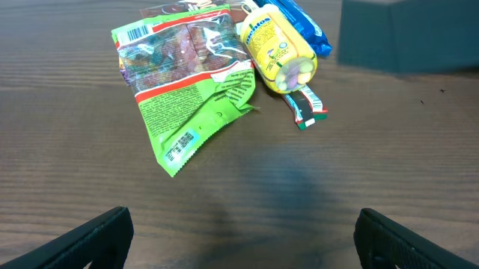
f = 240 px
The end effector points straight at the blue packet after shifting 81 mm right and 64 mm up.
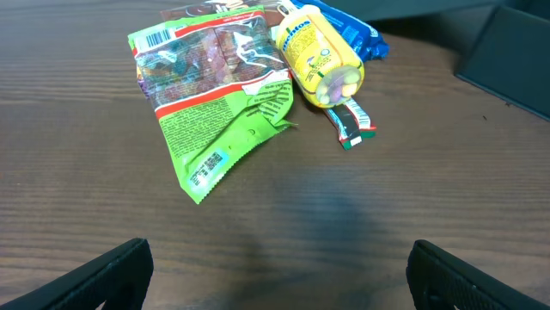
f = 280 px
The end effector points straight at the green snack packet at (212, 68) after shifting 59 mm left and 31 mm up.
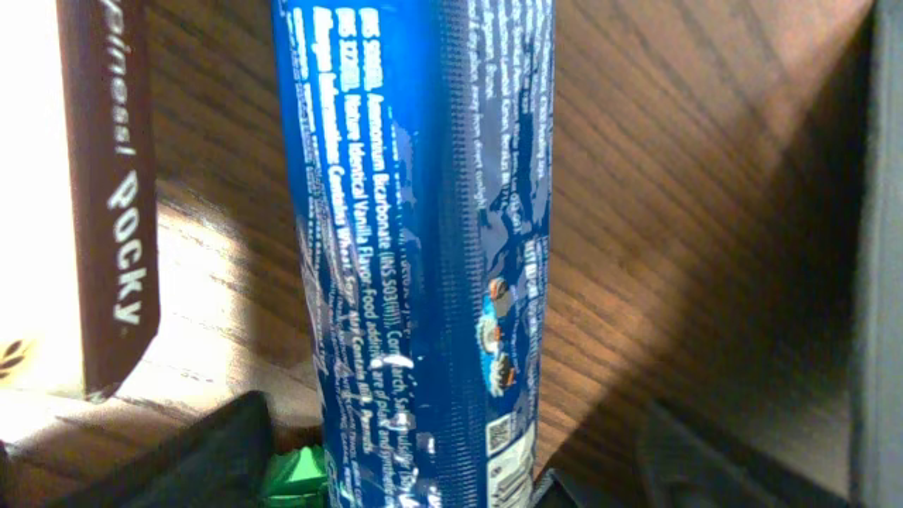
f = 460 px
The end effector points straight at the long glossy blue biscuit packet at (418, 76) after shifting 4 mm left and 67 mm up.
